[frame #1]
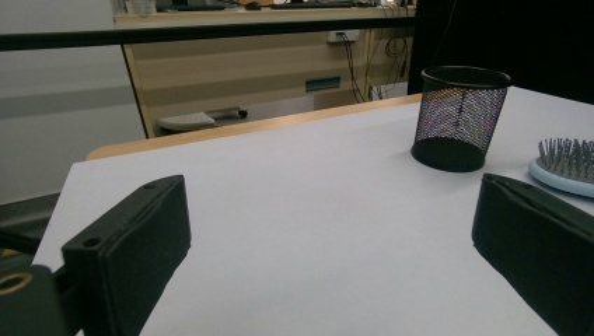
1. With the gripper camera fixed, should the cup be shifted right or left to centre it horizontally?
left
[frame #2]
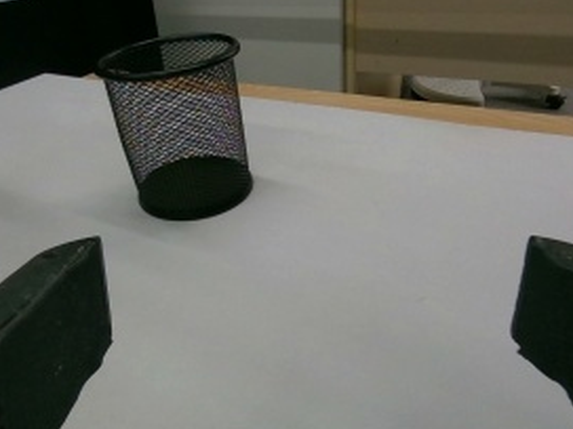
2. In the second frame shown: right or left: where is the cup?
left
